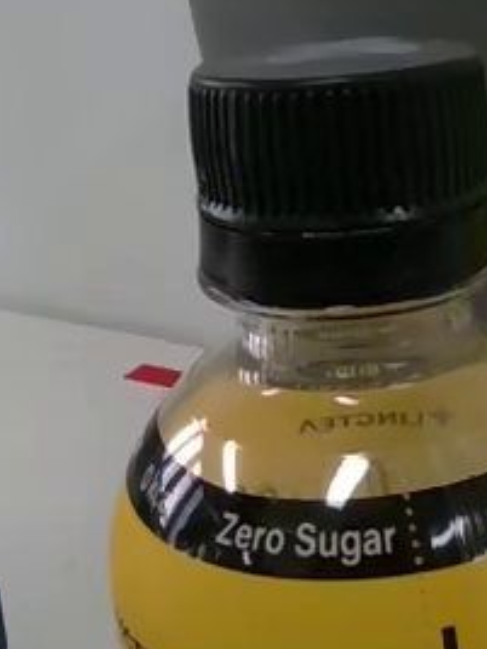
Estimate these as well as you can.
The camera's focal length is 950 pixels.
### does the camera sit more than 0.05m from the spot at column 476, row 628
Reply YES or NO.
YES

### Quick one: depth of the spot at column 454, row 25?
0.205m

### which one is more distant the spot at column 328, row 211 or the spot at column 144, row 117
the spot at column 144, row 117

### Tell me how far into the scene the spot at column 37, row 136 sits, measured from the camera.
0.552m

